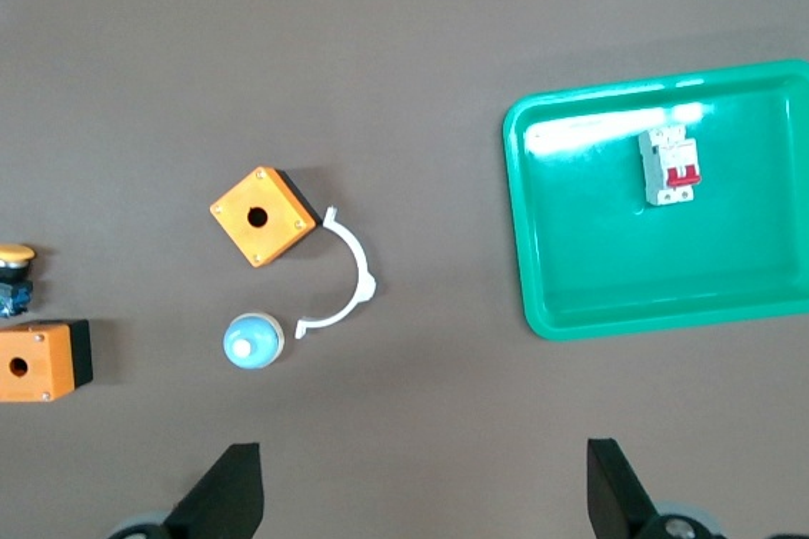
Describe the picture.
Two orange and black boxes with holes, a round blue and white part, a curved white piece and a partly visible yellow-topped part lie on a grey surface, beside a green tray holding a white switch with a red lever.
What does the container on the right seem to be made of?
It seems to be made of shiny plastic.
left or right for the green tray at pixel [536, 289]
Right.
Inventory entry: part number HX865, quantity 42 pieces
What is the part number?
The part number is HX865.
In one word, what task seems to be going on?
Sorting
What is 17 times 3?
It's 51
